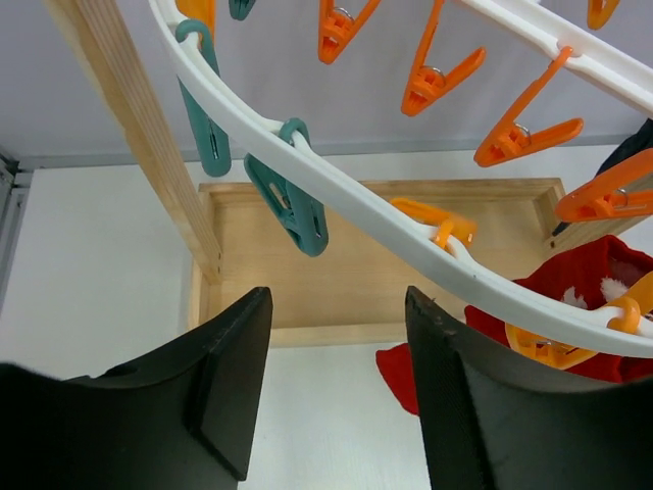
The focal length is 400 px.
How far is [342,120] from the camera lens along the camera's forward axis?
2.163ft

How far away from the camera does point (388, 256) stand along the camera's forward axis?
60.9 cm

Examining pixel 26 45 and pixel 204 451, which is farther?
pixel 26 45

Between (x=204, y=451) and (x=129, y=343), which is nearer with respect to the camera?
(x=204, y=451)

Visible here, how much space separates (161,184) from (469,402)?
32.3 centimetres

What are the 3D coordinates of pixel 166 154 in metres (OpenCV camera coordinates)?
(-0.137, -0.075, 0.329)

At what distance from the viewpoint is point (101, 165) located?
651 mm

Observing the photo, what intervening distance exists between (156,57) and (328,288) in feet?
1.26

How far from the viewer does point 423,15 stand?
0.50 meters

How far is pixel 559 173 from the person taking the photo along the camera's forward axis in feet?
2.33

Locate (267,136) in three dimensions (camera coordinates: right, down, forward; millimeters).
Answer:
(-20, -34, 123)

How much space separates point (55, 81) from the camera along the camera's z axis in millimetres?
530

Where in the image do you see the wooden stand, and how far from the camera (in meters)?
(143, 133), 0.279 meters

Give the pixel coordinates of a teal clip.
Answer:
(291, 209)

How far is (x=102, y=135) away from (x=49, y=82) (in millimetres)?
110

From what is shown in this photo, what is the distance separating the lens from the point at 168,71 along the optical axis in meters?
0.53

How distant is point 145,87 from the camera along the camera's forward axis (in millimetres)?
281

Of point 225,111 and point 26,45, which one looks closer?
point 225,111

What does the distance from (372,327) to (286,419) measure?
0.16 metres

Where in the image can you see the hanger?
[357, 194]
